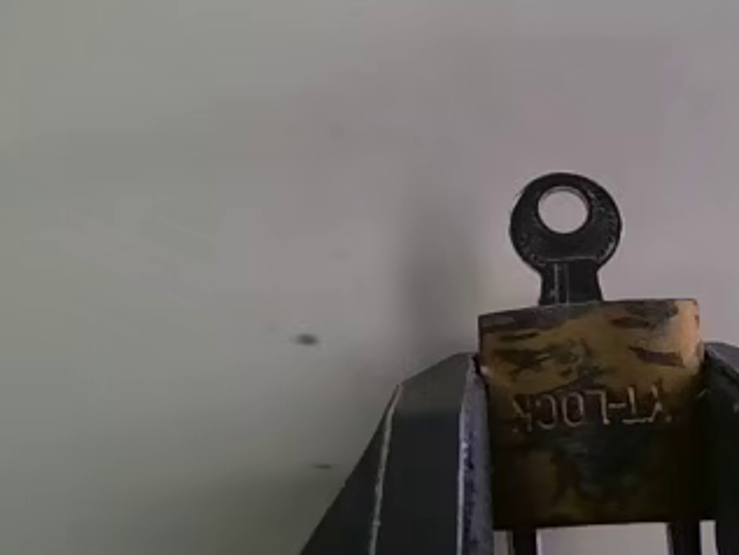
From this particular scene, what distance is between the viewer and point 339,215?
122mm

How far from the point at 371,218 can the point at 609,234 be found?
34 millimetres

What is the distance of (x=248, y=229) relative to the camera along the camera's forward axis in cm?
12.1

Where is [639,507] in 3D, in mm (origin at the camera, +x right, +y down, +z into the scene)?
(27, 23, 89)

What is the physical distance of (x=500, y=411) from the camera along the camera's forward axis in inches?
3.64

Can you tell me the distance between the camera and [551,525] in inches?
3.61

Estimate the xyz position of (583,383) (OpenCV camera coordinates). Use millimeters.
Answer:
(22, 11, 90)

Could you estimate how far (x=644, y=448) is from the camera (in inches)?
3.49

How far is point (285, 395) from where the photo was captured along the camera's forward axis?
115mm

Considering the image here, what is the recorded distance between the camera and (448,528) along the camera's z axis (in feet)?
0.219

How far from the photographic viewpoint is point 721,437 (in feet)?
0.273

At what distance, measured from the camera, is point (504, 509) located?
9.2 centimetres

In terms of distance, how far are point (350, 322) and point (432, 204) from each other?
0.019m

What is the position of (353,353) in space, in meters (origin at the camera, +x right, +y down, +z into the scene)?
(-0.002, 0.010, 0.117)
